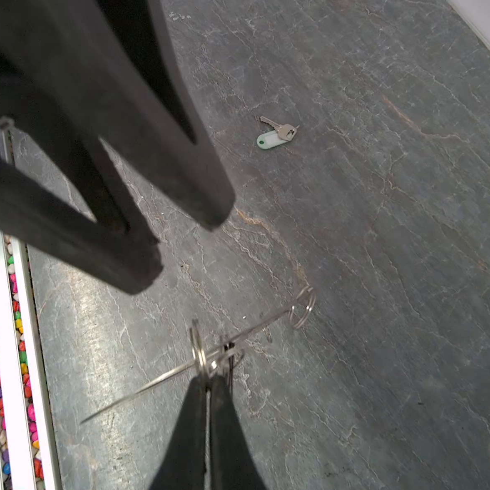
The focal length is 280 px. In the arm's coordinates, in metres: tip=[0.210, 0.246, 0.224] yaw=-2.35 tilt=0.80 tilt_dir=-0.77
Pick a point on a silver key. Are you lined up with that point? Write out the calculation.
Silver key: at (285, 130)
Where the gripper would land if it went straight down: (201, 393)
Gap right in the picture: about 0.111 m
Gap up in the picture: about 0.263 m
Picture right, in the arm's axes = (cos(yaw), sin(yaw)) = (cos(-2.35), sin(-2.35)) = (-0.703, -0.711)
Picture up, in the arm's axes = (-sin(yaw), cos(yaw)) = (0.711, -0.703)
Move = gap right * picture right + gap up * picture up = 0.111 * (-0.703, -0.711) + 0.263 * (0.711, -0.703) = (0.109, -0.264) m
New position = tip + move = (0.210, 0.246) + (0.109, -0.264) = (0.319, -0.018) m
Distance to move = sqrt(0.109^2 + (-0.264)^2) = 0.286 m
Lined up (within 0.02 m)? 0.286 >= 0.02, so no
